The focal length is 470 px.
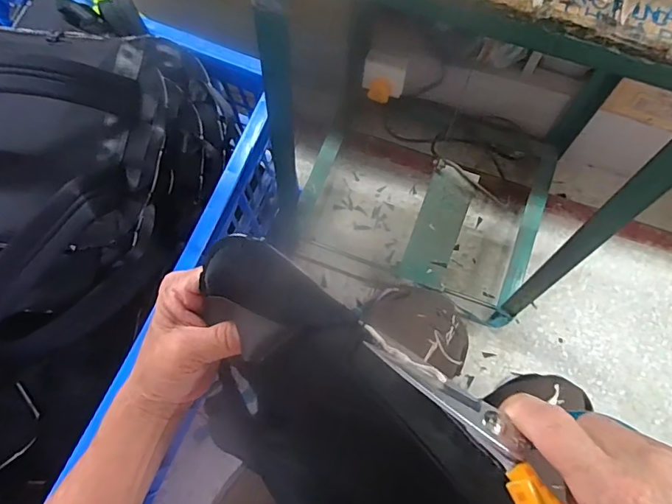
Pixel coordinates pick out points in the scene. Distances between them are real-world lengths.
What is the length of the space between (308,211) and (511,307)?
0.48 m

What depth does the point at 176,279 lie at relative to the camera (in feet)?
0.95

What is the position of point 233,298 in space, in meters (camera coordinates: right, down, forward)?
(-0.058, 0.026, 0.265)

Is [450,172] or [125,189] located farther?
[450,172]

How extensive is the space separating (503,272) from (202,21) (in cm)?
95.9

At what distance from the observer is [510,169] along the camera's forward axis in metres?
1.11

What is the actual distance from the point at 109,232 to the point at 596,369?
96.0cm

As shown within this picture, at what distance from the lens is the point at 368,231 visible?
43.13 inches

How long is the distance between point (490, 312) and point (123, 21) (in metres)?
0.87

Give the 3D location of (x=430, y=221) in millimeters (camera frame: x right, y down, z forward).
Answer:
(197, -64, 984)

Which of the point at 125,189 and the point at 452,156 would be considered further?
the point at 452,156

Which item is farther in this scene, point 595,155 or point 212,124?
point 595,155

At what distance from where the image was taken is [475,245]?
1071 mm

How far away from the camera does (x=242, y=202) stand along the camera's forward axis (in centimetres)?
80.4

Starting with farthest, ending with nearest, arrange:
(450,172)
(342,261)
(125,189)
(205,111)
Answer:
(342,261), (450,172), (205,111), (125,189)

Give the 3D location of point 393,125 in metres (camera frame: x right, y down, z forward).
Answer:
(0.139, -0.307, 1.148)

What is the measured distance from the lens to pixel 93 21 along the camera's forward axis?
73.3 centimetres

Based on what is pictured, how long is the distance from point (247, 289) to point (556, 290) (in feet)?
3.11

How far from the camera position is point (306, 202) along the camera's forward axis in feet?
3.54

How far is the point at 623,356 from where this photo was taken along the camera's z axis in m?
0.99

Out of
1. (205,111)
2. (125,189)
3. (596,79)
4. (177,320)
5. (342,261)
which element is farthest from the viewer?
(342,261)

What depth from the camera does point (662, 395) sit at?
38.39 inches

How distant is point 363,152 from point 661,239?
714 millimetres
